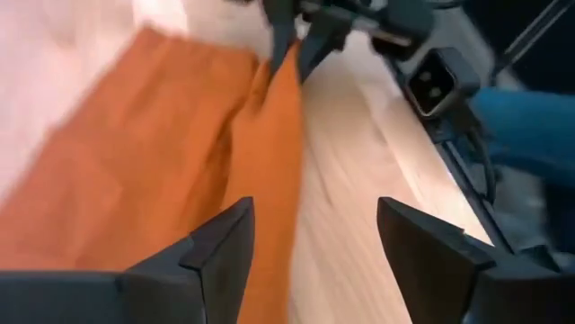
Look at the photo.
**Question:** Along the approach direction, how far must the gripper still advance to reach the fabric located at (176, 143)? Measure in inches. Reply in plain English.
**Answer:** 4.1 inches forward.

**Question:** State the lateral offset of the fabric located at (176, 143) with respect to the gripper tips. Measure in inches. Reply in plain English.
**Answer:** Probably 3.6 inches to the left.

